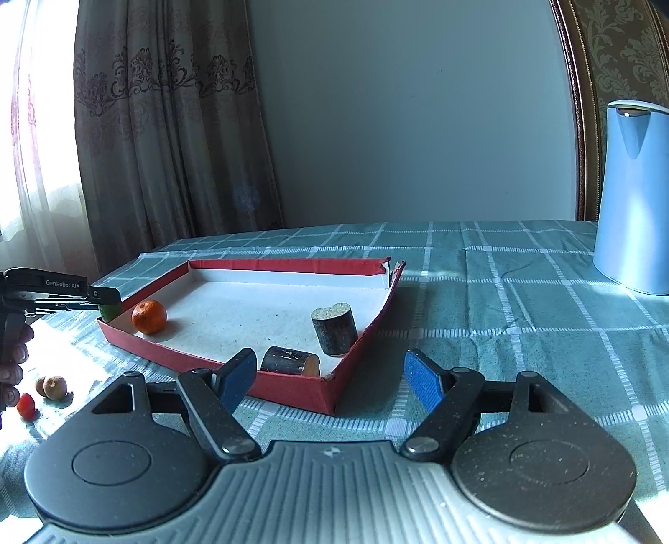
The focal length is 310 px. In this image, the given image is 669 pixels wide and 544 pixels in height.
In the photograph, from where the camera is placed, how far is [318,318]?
0.822ft

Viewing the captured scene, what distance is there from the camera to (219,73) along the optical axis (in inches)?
40.61

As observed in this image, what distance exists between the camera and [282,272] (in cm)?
39.2

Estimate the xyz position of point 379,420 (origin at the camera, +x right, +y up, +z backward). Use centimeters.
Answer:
(3.1, -9.1, -18.6)

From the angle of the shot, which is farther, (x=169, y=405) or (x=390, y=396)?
(x=390, y=396)

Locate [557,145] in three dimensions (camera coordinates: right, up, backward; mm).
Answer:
(698, 407, -707)

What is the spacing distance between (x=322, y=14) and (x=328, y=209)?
85.5 cm

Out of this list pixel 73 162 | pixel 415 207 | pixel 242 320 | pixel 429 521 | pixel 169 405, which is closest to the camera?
pixel 429 521

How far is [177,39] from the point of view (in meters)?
0.80

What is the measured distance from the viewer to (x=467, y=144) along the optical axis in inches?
35.08

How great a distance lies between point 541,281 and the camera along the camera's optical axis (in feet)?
1.00

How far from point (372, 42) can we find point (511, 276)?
1.02m

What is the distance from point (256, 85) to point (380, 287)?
130.5cm

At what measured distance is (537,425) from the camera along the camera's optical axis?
0.05 metres

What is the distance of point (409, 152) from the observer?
101.7cm

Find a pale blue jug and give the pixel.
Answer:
[631, 196]

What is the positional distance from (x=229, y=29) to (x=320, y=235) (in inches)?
46.80

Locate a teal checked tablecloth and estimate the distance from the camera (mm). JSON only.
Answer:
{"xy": [502, 301], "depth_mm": 282}

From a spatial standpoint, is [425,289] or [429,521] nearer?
[429,521]
